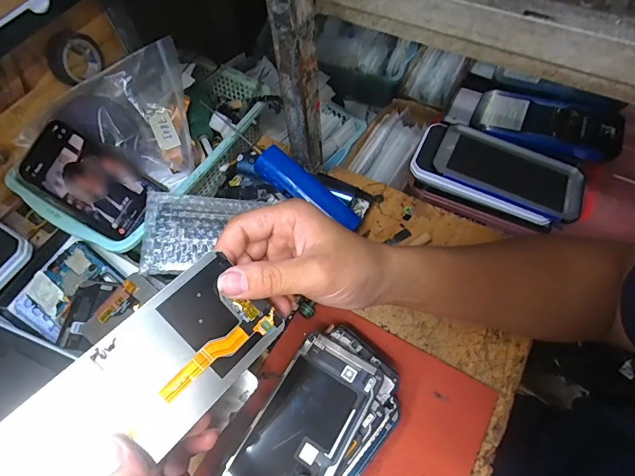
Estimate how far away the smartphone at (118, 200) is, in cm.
39.5
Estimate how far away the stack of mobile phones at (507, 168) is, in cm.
46.6
